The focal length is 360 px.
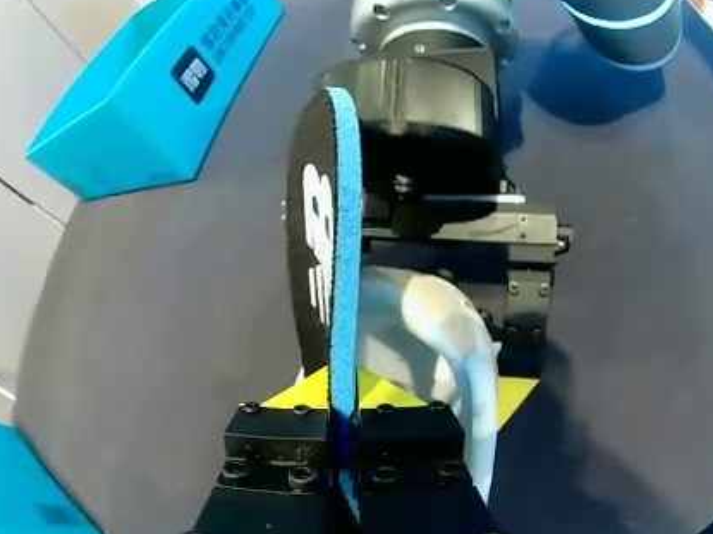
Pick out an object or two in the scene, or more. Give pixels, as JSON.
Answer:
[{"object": "thin insole", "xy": [313, 206]}]

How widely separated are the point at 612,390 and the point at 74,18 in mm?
2275

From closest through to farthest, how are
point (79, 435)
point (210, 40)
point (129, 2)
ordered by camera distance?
point (79, 435) → point (210, 40) → point (129, 2)

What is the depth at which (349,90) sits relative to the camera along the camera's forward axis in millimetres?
105

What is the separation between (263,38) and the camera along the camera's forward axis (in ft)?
1.479

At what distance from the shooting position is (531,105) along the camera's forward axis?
0.257m

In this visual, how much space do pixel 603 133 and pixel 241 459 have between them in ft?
1.006

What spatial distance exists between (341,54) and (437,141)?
34.8 cm

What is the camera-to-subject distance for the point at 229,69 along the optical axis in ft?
1.294

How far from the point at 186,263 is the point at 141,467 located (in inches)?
7.90

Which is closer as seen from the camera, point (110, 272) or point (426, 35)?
point (426, 35)

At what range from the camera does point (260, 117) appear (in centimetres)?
37.3

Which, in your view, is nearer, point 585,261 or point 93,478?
point 585,261

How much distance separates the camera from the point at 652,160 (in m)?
0.200

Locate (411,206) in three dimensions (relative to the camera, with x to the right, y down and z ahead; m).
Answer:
(0.025, -0.027, 0.162)

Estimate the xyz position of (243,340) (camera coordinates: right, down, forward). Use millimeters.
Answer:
(-85, 57, 263)

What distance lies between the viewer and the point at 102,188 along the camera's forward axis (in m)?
0.418

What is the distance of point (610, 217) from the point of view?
0.663 ft
